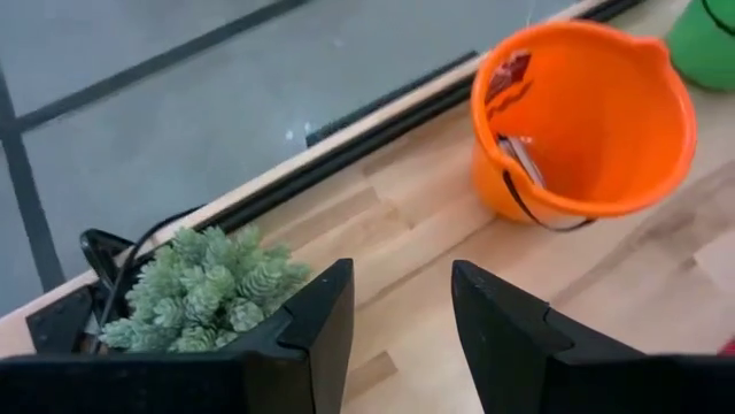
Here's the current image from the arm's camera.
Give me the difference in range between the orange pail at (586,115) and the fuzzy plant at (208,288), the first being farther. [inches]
The gap is 4.5 in.
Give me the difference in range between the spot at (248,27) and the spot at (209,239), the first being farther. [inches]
The gap is 48.4 in.
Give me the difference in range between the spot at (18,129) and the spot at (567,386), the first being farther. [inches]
The gap is 52.7 in.
